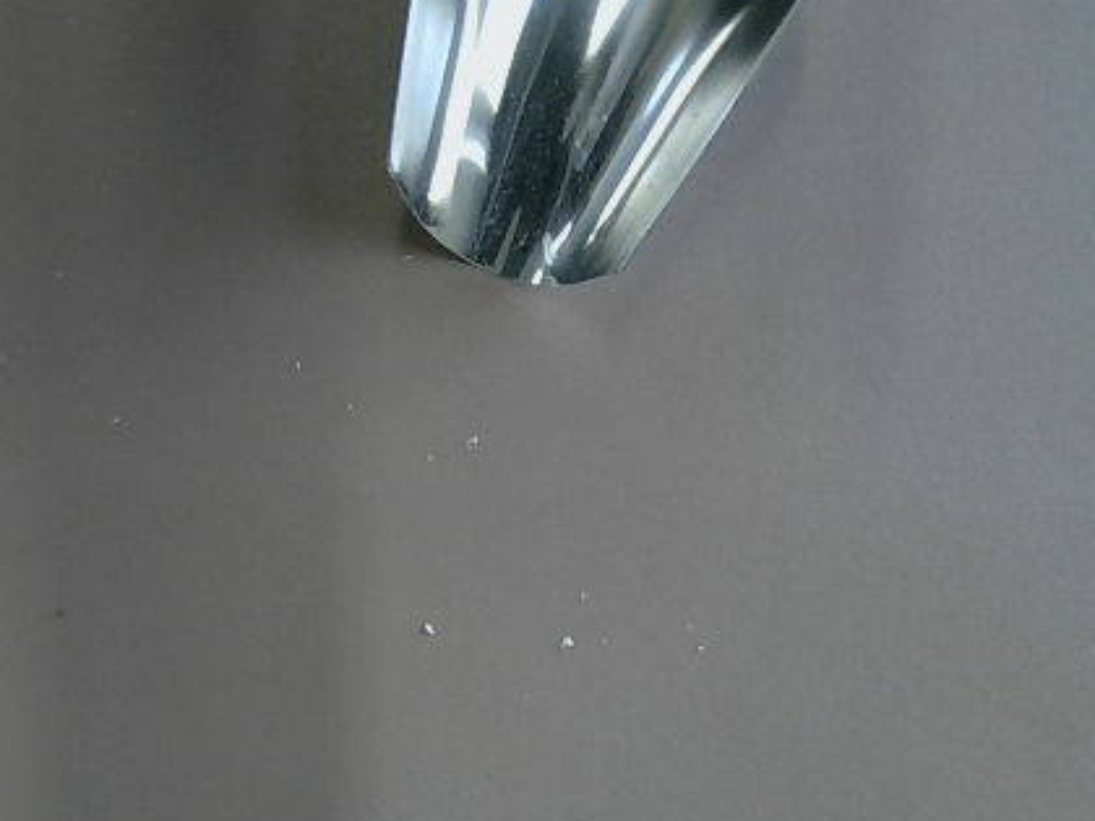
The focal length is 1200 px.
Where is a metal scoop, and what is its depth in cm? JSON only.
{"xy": [608, 53], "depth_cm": 30.9}
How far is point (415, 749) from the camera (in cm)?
34.6
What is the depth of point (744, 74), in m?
0.308
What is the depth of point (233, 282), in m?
0.337
